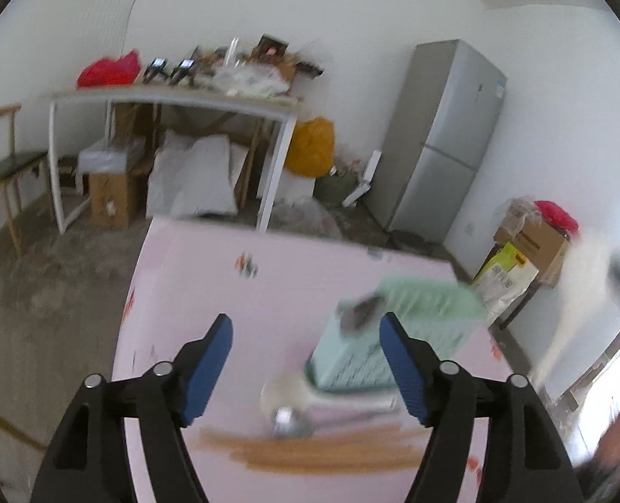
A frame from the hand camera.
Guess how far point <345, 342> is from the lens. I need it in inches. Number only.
8.4

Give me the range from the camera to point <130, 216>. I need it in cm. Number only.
110.9

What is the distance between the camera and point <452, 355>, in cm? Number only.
27.6

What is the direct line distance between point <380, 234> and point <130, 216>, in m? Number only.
1.670

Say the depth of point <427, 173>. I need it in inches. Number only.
66.8

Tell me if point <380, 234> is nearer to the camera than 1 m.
nope

